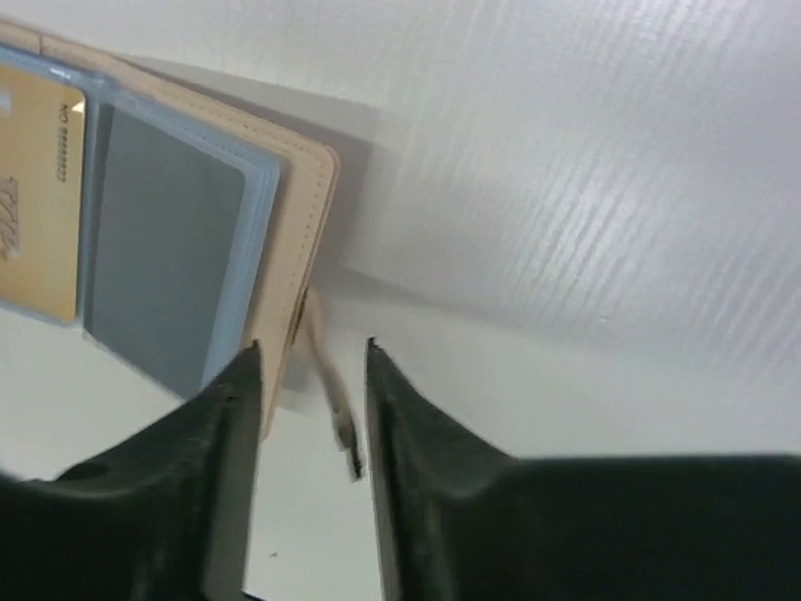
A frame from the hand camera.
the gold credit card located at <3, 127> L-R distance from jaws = Left 10 centimetres
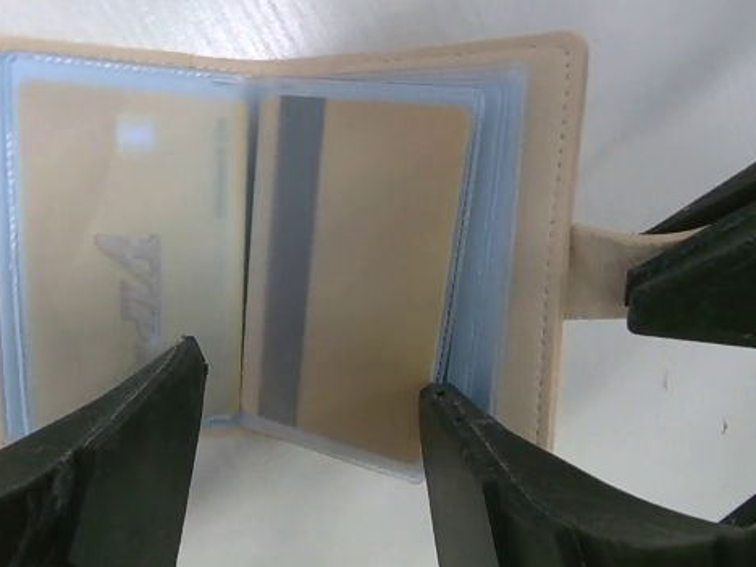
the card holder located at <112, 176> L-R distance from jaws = Left 5 centimetres
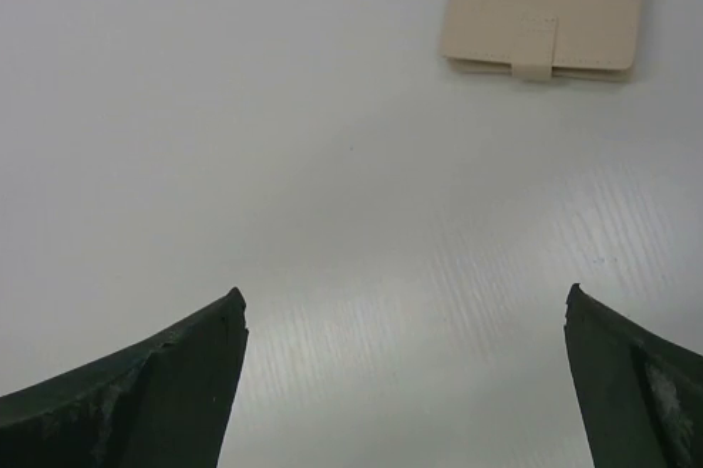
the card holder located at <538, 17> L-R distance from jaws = Right 7 centimetres
